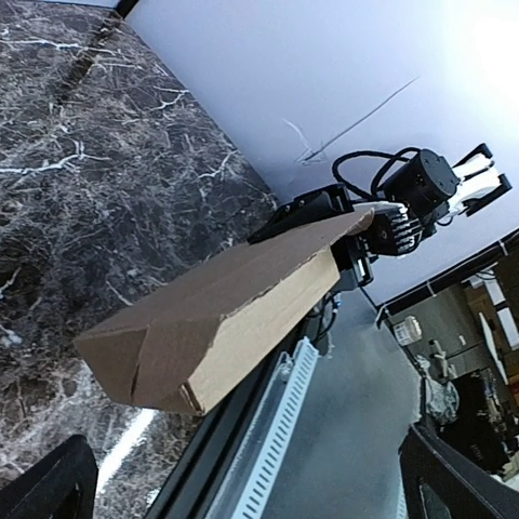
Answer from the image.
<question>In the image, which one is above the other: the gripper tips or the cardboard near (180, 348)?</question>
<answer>the cardboard near (180, 348)</answer>
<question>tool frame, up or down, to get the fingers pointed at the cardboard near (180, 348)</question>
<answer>down</answer>
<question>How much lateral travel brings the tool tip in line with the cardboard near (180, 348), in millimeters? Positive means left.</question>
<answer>32</answer>
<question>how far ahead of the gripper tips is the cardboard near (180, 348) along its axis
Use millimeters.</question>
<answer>77</answer>
